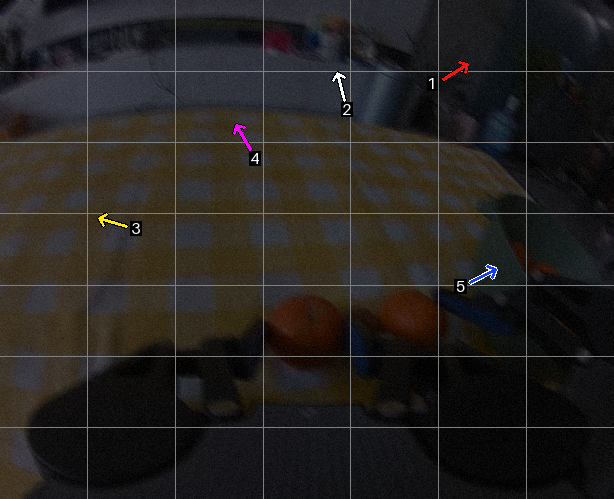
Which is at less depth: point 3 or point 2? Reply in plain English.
In the comparison between point 3 and point 2, the closer to the camera is point 3.

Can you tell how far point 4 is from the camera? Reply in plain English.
The range from the camera to point 4 is 35.2 centimeters.

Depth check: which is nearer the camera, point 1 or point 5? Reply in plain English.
Looking at point 1 and point 5, what sits nearer the lens is point 5.

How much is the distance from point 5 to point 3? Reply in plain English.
The direct distance between point 5 and point 3 works out to 32.6 centimeters.

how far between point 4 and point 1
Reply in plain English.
Point 4 and point 1 are 235.3 centimeters apart.

